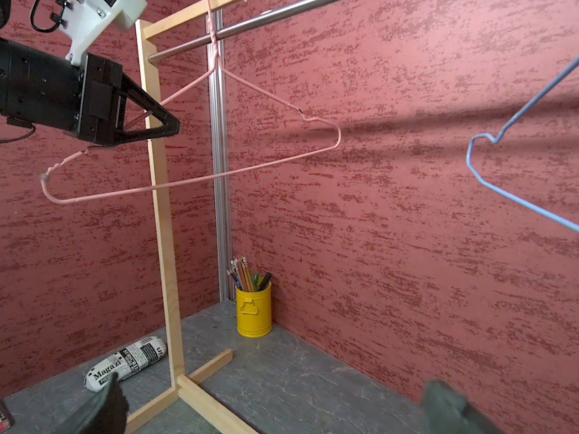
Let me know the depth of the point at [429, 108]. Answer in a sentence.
Along the camera's viewing axis, the point at [429, 108] is 501mm out.
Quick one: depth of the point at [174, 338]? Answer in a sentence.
The point at [174, 338] has a depth from the camera of 540mm.
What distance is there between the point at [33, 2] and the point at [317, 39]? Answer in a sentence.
From the point at [33, 2] to the point at [317, 39] it is 541mm.
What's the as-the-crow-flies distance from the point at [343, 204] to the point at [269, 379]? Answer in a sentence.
The direct distance between the point at [343, 204] and the point at [269, 379] works out to 368mm.
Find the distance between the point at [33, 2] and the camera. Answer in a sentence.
In camera coordinates, the point at [33, 2] has a depth of 557mm.
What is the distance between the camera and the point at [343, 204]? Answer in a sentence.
The point at [343, 204] has a depth from the camera of 640mm.
